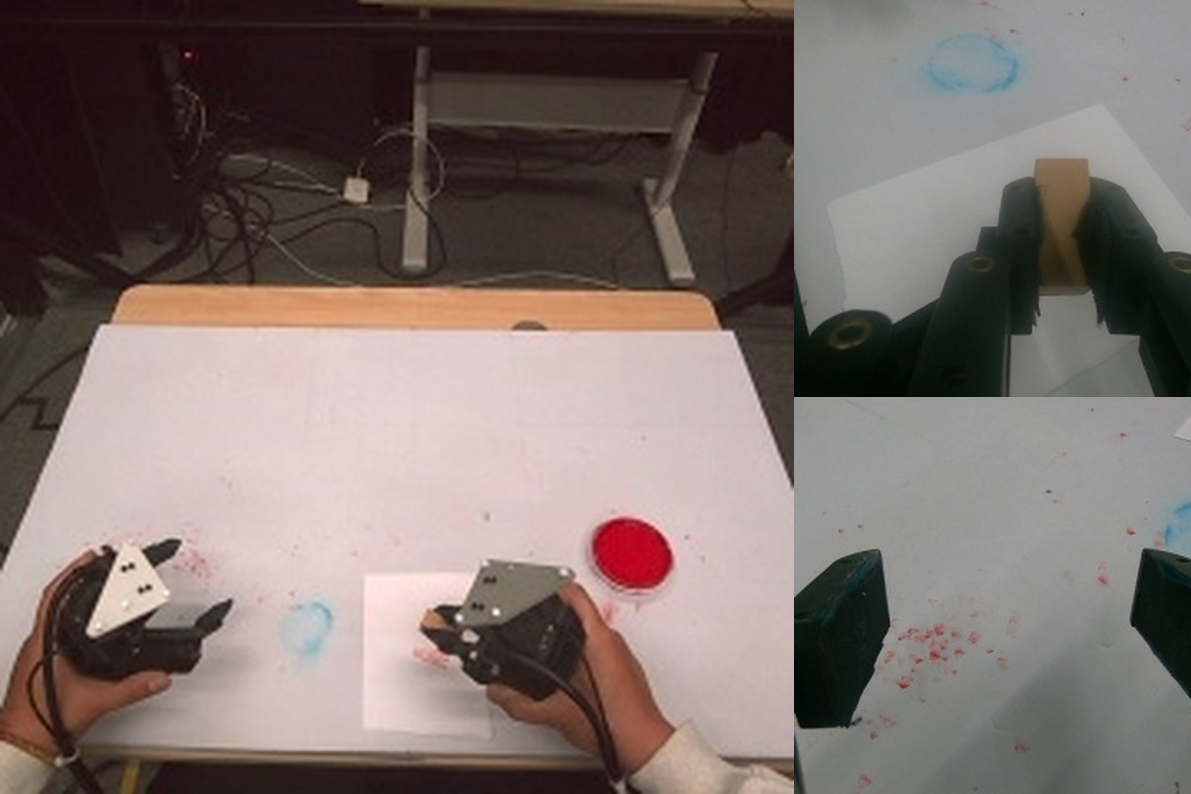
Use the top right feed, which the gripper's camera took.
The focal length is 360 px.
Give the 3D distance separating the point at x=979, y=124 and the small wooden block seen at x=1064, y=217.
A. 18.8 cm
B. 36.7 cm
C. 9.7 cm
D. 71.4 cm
C.
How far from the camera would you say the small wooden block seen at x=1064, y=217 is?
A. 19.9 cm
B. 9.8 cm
B.
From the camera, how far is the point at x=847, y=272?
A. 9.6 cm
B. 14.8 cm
B.
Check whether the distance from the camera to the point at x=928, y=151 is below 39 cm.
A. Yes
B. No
A.
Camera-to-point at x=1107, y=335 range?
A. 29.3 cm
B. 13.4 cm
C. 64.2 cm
B.
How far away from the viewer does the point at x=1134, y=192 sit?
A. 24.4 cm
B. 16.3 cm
B.
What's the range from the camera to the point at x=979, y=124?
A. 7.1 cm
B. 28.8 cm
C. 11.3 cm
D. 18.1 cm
D.
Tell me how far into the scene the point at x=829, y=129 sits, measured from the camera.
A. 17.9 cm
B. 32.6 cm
A.
